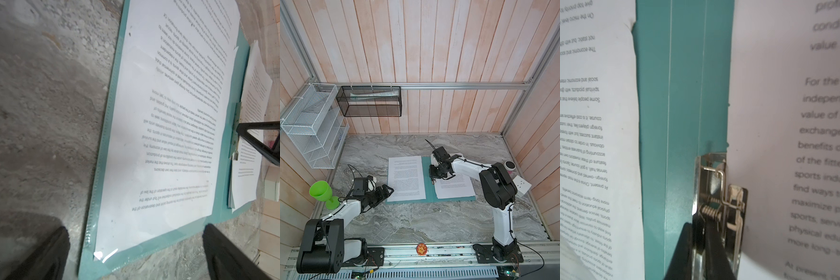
**Question:** How far above or below the gripper's pointing line does the metal clip seen at (721,197) sit in the in-hand camera, in cm? No need to be exact. Answer in a sentence.
**Answer:** Offset is 2 cm up.

**Question:** Lateral offset direction of the metal clip seen at (721,197) relative to the TCP: left or right? Answer in a sentence.
**Answer:** The answer is right.

